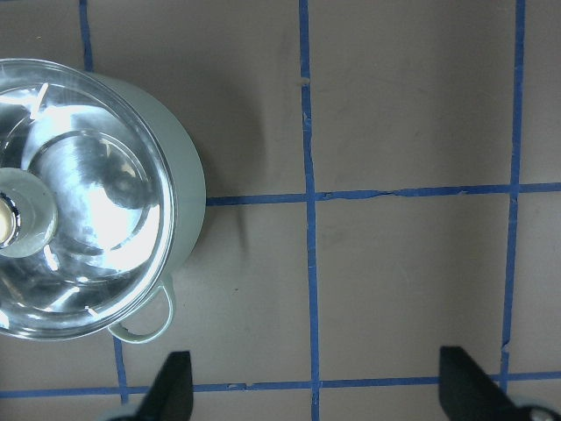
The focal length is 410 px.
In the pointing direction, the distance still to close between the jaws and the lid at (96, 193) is 28 centimetres.
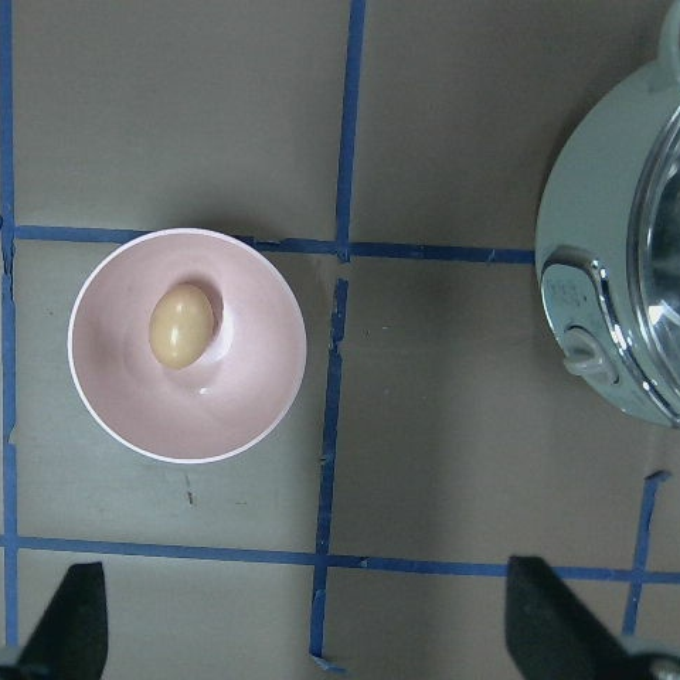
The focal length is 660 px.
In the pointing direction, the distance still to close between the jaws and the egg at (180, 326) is 28 centimetres.
